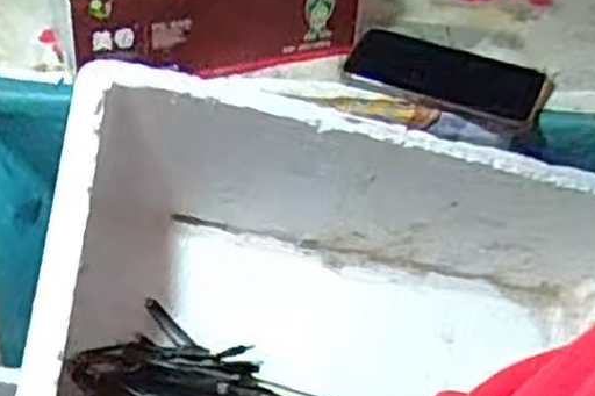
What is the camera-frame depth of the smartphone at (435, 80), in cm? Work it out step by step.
Edge pixels: (350, 52), (545, 104)
Physical span parallel to the image plane ≈ 17.3 cm
Span in pixels = √((545 - 350)² + (104 - 52)²) = 202 px
Focal length ≈ 930 px
Depth = focal length × physical span / span in pixels = 930 × 17.3 / 202 = 79.6 cm
